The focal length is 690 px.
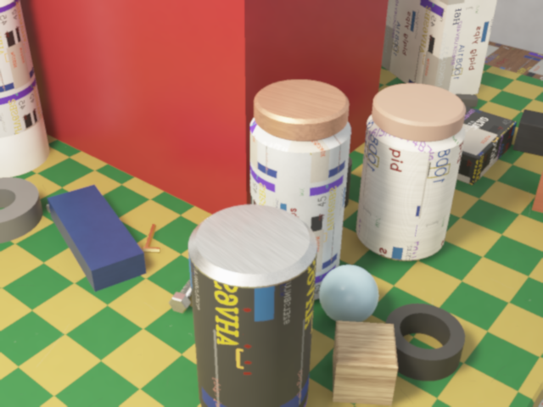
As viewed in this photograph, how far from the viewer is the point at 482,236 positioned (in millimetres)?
554

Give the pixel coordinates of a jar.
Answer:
(410, 170)

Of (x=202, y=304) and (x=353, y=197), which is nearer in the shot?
(x=202, y=304)

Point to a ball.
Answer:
[349,294]

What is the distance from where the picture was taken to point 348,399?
0.414 metres

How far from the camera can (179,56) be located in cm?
51.1

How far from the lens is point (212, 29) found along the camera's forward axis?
477 millimetres

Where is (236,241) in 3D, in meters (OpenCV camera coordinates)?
(-0.018, 0.019, 0.348)

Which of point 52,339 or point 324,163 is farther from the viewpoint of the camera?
point 52,339

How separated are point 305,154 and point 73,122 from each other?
1.022ft

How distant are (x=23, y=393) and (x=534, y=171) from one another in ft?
1.546

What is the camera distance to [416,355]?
42.4 cm

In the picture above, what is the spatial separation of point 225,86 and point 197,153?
0.075 metres

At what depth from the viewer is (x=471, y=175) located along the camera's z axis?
61.1cm

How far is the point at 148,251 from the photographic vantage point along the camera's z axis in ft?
1.740

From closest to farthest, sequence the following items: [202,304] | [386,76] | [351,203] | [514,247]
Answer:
[202,304] < [514,247] < [351,203] < [386,76]

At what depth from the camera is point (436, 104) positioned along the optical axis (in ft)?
1.572

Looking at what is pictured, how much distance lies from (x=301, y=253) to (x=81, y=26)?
1.086 ft

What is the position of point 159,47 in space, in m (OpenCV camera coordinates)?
(-0.084, -0.118, 0.519)
